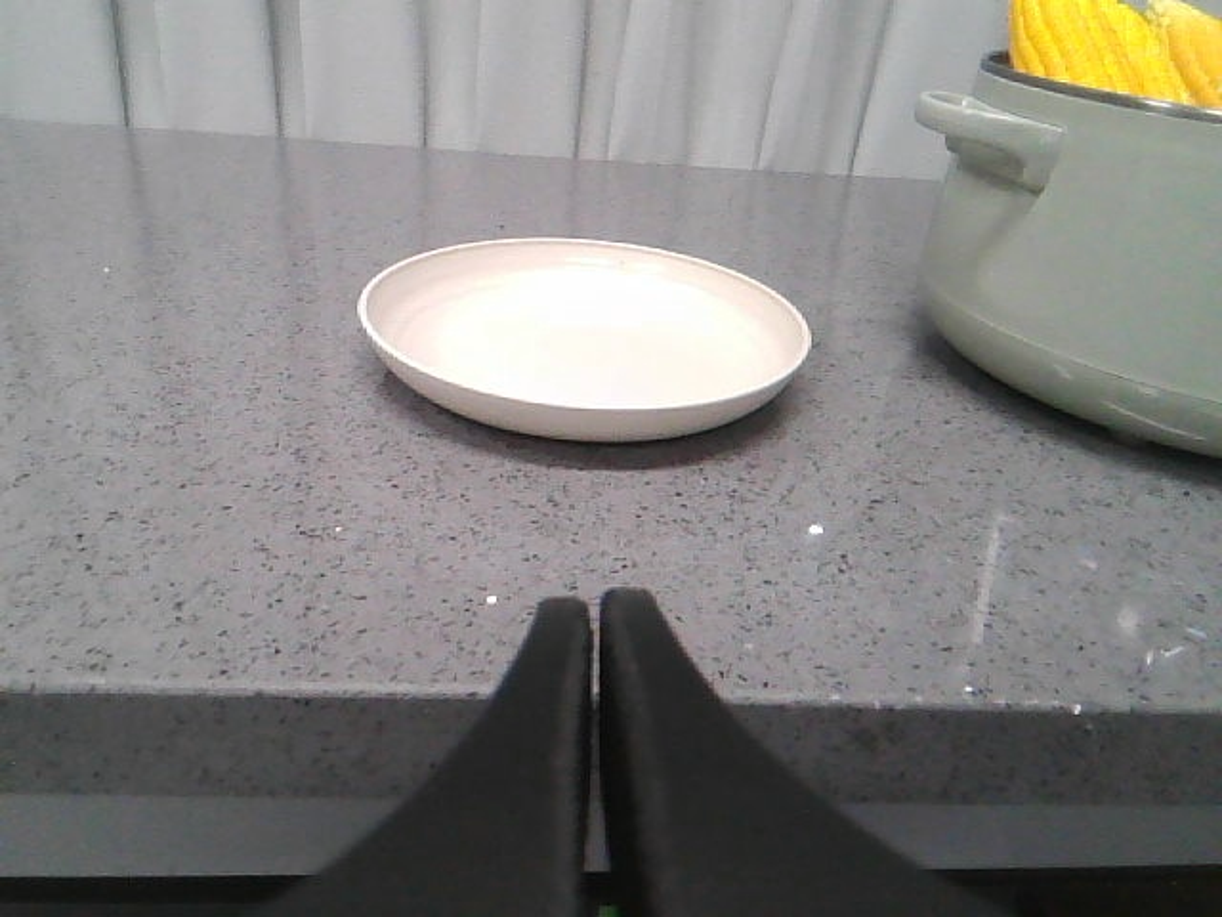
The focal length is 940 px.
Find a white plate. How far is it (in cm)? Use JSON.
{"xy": [566, 339], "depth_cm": 44.2}
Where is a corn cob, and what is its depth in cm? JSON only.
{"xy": [1190, 33], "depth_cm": 46.4}
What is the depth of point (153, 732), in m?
0.25
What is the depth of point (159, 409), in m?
0.37
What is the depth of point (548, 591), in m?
0.28
